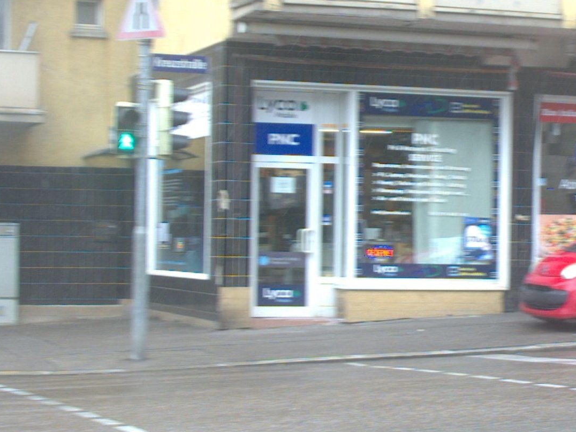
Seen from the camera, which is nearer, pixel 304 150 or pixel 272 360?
pixel 272 360

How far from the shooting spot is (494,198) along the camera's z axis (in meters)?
25.5

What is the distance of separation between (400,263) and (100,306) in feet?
21.7

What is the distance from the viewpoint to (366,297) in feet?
81.5

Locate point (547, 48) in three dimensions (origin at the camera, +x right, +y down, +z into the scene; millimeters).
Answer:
(3542, -2264, 24915)

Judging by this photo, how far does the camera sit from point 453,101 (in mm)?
25279

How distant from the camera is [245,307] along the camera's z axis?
2431 cm

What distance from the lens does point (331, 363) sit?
20554 millimetres

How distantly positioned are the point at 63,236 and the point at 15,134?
1786 millimetres

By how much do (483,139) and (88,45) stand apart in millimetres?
7463

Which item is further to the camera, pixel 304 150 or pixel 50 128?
pixel 50 128

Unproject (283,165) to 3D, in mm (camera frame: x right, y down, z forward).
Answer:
(-56, -679, 24957)

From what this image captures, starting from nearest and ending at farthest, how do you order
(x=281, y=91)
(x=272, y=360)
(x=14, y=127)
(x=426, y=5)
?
(x=272, y=360) → (x=426, y=5) → (x=281, y=91) → (x=14, y=127)

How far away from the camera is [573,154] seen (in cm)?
3154

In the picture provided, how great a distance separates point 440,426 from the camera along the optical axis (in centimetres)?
1255

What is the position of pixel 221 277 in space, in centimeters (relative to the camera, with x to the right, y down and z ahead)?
(-89, 82, 2475)

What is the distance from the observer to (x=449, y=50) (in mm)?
24481

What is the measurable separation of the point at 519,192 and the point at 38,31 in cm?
863

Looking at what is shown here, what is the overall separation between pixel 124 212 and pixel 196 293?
3.89 m

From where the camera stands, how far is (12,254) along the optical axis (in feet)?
95.1

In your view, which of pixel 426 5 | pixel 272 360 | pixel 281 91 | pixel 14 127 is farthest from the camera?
pixel 14 127

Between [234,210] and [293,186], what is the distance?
1.10 meters

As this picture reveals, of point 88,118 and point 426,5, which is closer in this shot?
point 426,5
